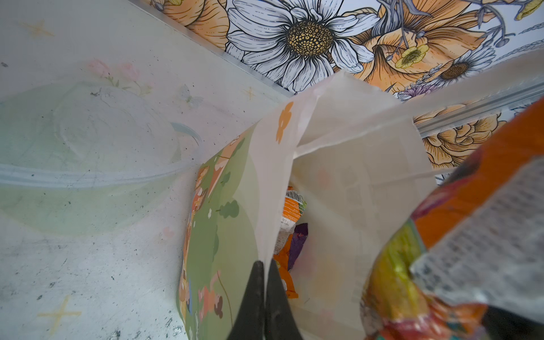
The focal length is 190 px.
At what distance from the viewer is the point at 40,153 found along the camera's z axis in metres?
0.221

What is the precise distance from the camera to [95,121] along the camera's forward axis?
25.9 centimetres

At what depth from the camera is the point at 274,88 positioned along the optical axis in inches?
20.35

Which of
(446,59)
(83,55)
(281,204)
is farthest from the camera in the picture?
(446,59)

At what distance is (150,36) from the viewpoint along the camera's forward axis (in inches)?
13.39

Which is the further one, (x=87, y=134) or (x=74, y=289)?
(x=87, y=134)

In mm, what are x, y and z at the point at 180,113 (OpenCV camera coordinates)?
(-148, -83, 335)

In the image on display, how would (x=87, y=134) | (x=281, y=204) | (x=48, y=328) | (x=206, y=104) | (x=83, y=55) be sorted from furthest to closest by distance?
1. (x=206, y=104)
2. (x=83, y=55)
3. (x=87, y=134)
4. (x=48, y=328)
5. (x=281, y=204)

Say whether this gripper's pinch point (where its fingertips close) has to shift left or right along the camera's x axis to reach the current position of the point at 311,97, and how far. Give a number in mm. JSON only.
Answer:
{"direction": "right", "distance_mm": 25}

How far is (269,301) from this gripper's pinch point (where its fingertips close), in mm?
26

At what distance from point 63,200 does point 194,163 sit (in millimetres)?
160

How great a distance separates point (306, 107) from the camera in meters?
0.095

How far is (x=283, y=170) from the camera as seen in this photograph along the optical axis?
0.303 ft

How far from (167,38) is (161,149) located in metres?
0.209

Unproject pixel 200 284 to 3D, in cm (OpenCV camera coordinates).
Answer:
(-5.3, 9.2, 15.5)

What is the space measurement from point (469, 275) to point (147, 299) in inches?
12.14

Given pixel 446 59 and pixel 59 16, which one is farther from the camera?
pixel 446 59

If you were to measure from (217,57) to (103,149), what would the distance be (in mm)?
280

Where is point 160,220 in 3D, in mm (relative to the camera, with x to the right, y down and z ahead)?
(-150, 76, 274)

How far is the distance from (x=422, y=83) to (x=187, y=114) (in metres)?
0.620

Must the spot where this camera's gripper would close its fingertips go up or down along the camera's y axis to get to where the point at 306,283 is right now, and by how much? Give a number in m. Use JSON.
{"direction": "down", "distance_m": 0.093}

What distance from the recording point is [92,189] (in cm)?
23.9

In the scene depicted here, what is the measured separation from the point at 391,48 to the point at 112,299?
0.653 meters

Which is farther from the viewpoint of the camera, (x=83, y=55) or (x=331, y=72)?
(x=331, y=72)

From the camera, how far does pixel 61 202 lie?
0.220 meters

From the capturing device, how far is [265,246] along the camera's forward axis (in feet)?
0.295

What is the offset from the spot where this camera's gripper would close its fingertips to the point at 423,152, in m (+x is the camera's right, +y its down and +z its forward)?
(0.139, -0.061, 0.073)
